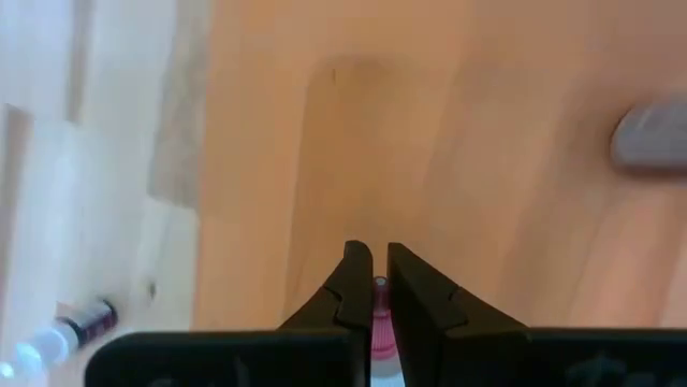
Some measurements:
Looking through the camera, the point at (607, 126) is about 0.14 m away.
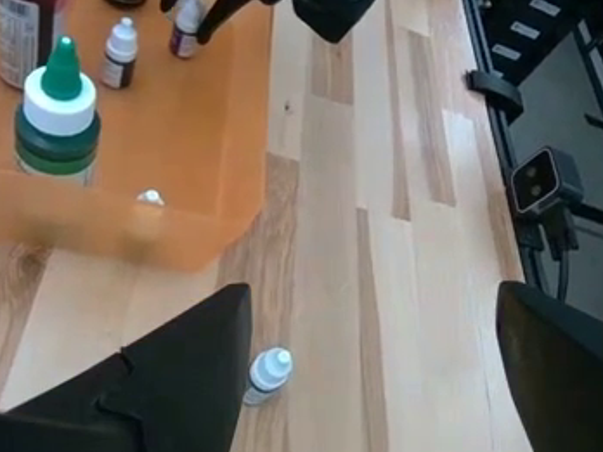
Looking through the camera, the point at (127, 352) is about 0.08 m away.
